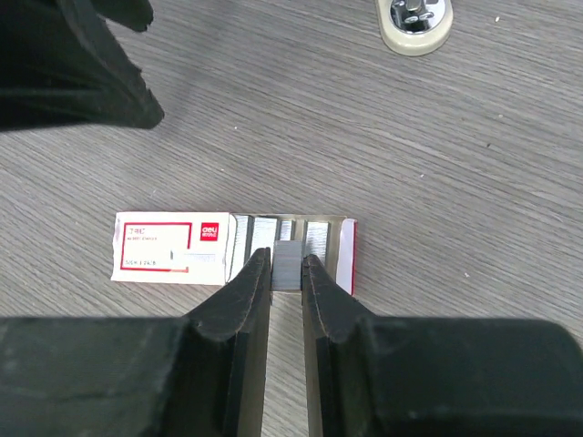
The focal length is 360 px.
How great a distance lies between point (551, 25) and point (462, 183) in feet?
0.31

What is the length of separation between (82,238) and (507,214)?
0.24m

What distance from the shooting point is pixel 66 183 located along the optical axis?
0.736 feet

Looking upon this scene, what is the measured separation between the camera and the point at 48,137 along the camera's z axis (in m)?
0.23

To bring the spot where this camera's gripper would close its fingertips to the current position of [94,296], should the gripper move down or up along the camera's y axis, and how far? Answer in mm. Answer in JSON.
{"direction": "down", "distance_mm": 28}

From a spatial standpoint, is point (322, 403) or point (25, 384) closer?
point (25, 384)

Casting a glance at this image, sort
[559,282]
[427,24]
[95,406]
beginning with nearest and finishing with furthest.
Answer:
[95,406], [559,282], [427,24]

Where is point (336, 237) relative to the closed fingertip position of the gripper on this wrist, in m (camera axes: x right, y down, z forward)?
(0.025, -0.008, 0.030)

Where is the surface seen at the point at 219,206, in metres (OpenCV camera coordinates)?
(-0.041, -0.007, 0.201)

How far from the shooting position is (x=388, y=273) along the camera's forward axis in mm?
178

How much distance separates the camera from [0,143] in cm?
24.0

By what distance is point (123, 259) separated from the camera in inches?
7.69

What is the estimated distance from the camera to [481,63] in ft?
0.60

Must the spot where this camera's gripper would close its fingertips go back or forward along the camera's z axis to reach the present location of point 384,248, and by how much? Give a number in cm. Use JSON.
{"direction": "forward", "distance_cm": 3.0}

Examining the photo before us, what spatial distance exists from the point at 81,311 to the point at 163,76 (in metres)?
0.15

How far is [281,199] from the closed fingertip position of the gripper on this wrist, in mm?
53

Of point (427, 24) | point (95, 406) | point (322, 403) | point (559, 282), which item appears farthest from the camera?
point (427, 24)

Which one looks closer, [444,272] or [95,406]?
[95,406]

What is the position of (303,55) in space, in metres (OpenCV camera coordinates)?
(0.006, -0.094, 0.205)

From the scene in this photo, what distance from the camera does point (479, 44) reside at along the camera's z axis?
0.611 feet

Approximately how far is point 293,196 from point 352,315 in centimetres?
11.7

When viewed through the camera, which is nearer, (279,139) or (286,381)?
(286,381)

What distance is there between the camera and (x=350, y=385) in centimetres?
4.7

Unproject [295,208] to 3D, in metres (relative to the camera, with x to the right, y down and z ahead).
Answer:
(0.001, -0.005, 0.192)

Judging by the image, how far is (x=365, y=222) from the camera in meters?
0.18

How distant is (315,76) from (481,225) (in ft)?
0.39

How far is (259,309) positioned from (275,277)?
1.94 inches
